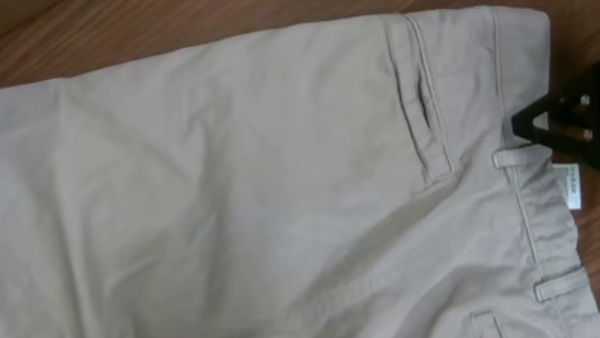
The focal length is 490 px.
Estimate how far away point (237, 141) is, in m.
0.389
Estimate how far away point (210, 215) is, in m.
0.383
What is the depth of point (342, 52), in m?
0.397
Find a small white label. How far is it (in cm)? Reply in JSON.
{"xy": [566, 171], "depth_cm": 39.0}
